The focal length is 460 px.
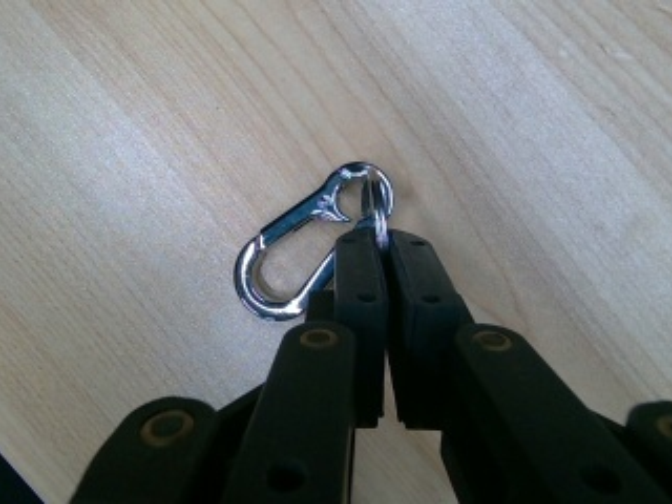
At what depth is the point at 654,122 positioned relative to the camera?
4.49 inches

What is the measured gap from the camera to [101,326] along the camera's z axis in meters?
0.125

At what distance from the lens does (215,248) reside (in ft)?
0.401

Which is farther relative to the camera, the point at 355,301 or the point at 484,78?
the point at 484,78

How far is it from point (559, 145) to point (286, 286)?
0.079 metres

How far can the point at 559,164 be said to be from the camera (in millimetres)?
116

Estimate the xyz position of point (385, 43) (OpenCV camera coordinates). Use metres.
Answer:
(0.013, -0.054, 0.117)

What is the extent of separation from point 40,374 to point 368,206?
10.2 cm

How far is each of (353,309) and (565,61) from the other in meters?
0.089

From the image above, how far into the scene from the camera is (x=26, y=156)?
4.87 inches

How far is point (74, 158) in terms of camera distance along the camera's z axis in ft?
0.404

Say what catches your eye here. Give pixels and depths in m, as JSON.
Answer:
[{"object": "silver snap-hook clasp", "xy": [292, 257], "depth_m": 0.121}]

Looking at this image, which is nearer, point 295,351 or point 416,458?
point 295,351

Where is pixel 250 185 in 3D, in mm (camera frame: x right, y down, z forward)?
(-22, -17, 121)

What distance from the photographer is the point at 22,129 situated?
12.3 cm

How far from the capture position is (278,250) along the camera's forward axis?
12.1 centimetres

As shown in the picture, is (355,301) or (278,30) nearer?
(355,301)

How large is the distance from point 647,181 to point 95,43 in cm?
14.9
